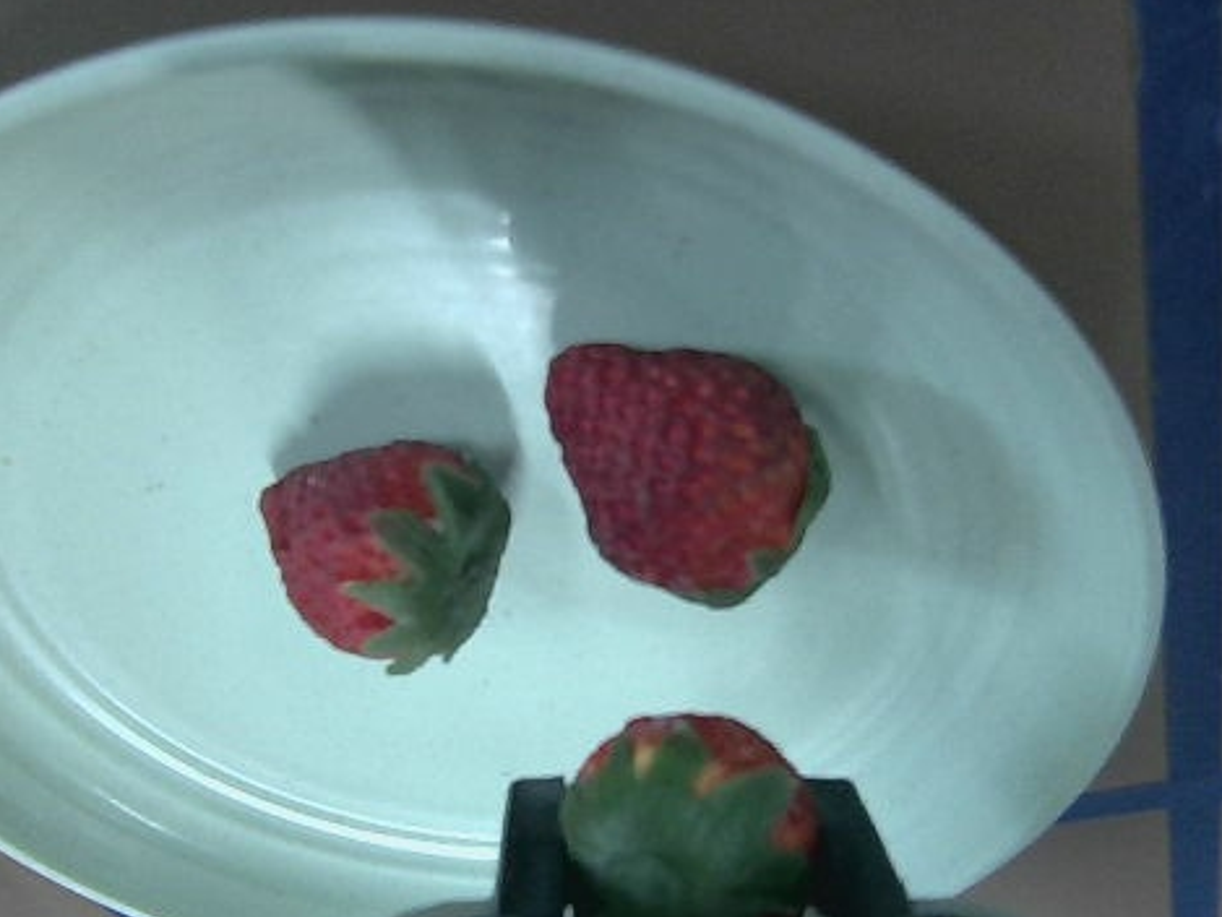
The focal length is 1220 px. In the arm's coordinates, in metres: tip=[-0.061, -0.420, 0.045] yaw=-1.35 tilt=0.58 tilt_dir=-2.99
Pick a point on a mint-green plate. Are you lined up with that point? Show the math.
Mint-green plate: pixel (35, 316)
Where the gripper would land: (686, 842)
Offset right in the image ≈ -0.082 m
Offset up in the image ≈ 0.056 m
Image right, in the arm's axes = (cos(yaw), sin(yaw)) = (cos(-1.35), sin(-1.35)) = (0.219, -0.976)
Image up, in the arm's axes = (-sin(yaw), cos(yaw)) = (0.976, 0.219)
Move = offset right * image right + offset up * image up = -0.082 * (0.219, -0.976) + 0.056 * (0.976, 0.219) = (0.037, 0.092) m
Goal = tip + move = (-0.061, -0.420) + (0.037, 0.092) = (-0.024, -0.328) m
Length of the move = sqrt(0.037^2 + 0.092^2) = 0.099 m
Lined up (within 0.02 m)? 0.099 >= 0.02, so no
